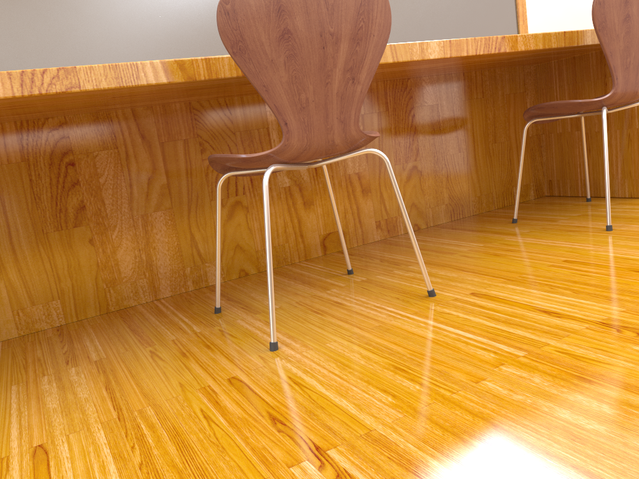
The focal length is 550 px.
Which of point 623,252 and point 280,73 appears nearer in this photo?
point 280,73

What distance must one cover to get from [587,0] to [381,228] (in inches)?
73.1

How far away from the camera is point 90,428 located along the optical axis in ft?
2.92

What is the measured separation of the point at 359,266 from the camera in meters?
1.68

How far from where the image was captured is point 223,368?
3.44 feet

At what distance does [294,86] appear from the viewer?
1093 millimetres

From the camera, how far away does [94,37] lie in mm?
1546

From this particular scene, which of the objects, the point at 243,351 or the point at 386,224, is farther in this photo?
the point at 386,224

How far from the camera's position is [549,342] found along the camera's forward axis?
0.95 metres

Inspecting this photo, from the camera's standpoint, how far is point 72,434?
2.88 feet

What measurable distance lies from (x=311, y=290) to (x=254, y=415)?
666 millimetres

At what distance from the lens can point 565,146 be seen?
7.46ft

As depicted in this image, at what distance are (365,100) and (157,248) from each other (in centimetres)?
87

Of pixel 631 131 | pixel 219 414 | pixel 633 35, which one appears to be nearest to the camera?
pixel 219 414

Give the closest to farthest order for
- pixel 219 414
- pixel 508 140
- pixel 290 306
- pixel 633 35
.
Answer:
pixel 219 414 < pixel 290 306 < pixel 633 35 < pixel 508 140

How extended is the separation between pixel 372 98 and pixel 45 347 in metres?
1.29

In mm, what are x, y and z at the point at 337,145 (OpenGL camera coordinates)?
(38, 201, -1184)

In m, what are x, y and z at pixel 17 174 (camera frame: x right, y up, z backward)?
(-0.79, 0.17, -1.44)

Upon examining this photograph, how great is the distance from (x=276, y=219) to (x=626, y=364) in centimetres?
118

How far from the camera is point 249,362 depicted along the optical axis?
106 centimetres

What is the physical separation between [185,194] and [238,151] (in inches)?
8.5

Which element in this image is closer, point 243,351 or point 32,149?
point 243,351

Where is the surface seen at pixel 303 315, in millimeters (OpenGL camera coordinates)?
(-37, -178, -1289)
